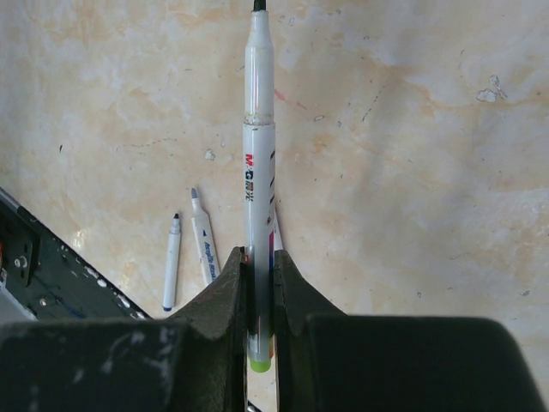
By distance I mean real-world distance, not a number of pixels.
Prompt: From pixel (380,258), how far is pixel (409,133)? Answer in a sentence.
Response: The distance separating pixel (380,258) and pixel (409,133) is roughly 7.3 centimeters.

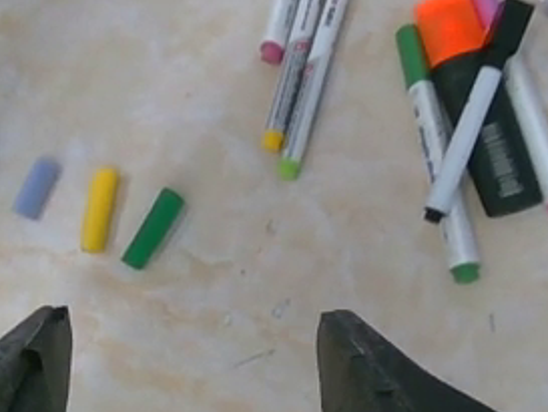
Prompt: From pixel (430,153), how far is pixel (207,5)? Answer in a sentence.
Response: The distance separating pixel (430,153) and pixel (207,5) is roughly 14.3 centimeters.

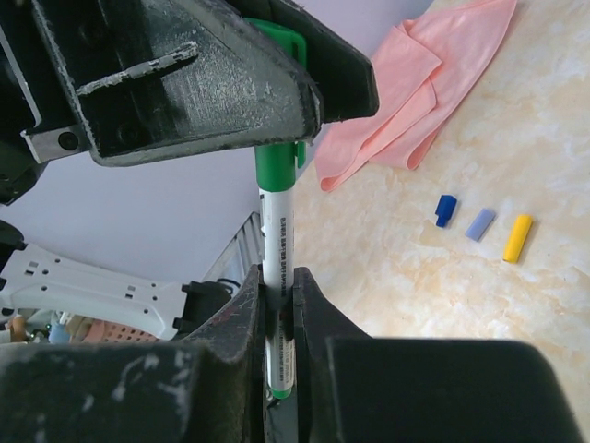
Prompt: From pixel (178,99), how far is pixel (493,83)? Answer in a sentence.
Response: The distance separating pixel (178,99) and pixel (493,83) is roughly 41.5 centimeters.

